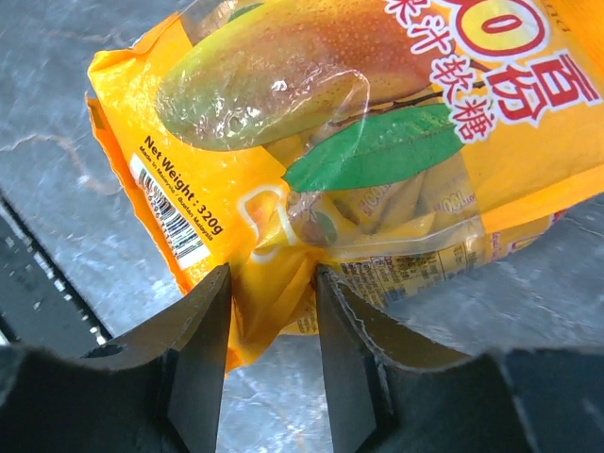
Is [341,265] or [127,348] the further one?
[341,265]

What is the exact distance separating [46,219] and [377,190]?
0.632 feet

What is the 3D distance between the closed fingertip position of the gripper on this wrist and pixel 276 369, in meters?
0.07

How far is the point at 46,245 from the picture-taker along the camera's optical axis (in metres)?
0.22

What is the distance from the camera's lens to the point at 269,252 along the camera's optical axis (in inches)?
4.92

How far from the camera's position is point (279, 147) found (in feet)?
0.39

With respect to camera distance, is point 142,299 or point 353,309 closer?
point 353,309

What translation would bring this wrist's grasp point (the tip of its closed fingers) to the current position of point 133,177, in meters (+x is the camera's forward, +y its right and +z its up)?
(0.002, -0.053, 0.036)

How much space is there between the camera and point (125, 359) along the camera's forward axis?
65mm

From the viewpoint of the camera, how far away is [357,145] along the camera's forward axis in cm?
11.2

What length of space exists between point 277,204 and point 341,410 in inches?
2.34

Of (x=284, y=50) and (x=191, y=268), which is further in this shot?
(x=191, y=268)

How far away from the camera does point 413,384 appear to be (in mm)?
46

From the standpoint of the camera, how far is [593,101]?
11.6 centimetres

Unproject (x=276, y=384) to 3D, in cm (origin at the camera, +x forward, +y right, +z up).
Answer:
(19.0, -1.2, -7.4)

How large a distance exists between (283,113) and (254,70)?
0.02 meters

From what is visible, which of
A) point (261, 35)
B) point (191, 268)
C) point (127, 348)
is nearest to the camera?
point (127, 348)

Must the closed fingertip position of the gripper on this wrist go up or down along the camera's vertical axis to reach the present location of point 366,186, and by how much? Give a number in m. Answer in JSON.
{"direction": "up", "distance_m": 0.028}

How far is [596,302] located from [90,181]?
245 mm

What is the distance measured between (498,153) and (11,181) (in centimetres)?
24.6

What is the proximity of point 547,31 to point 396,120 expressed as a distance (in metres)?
0.05

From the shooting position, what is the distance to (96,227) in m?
0.21

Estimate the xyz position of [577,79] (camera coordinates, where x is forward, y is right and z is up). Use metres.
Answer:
(0.116, 0.076, 0.040)

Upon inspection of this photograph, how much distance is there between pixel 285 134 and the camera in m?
0.12

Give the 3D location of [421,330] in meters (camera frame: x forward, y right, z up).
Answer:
(0.181, 0.052, -0.046)

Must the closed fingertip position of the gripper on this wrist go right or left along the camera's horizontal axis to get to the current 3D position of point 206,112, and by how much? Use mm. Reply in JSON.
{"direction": "left", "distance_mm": 18}

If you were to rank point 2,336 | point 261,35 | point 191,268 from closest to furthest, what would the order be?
point 261,35 < point 191,268 < point 2,336
